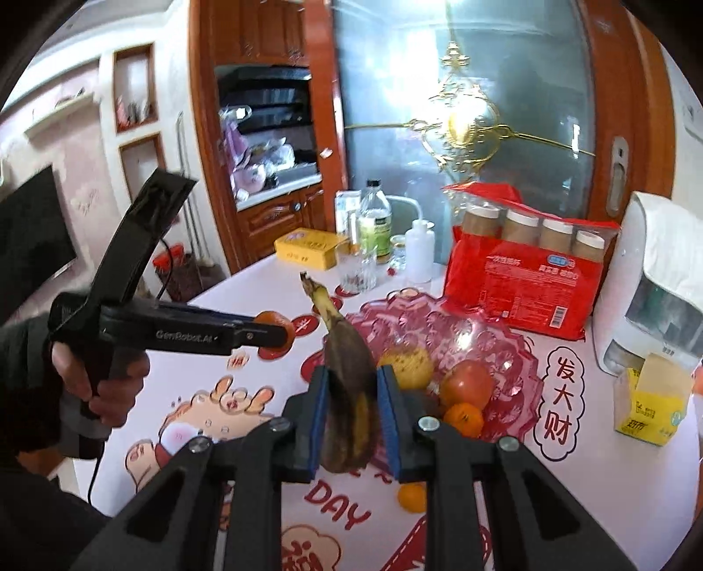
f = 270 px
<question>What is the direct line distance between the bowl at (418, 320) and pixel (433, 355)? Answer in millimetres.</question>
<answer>58 millimetres</answer>
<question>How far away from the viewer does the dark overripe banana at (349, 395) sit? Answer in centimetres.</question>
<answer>10.9 centimetres</answer>
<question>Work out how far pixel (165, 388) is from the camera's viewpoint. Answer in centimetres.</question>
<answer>35.9 centimetres</answer>
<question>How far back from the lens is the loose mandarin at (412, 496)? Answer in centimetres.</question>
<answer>20.7 centimetres</answer>
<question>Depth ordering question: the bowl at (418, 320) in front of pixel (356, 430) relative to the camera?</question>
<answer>no</answer>
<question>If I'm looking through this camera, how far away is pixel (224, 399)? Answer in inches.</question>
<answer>13.6 inches</answer>
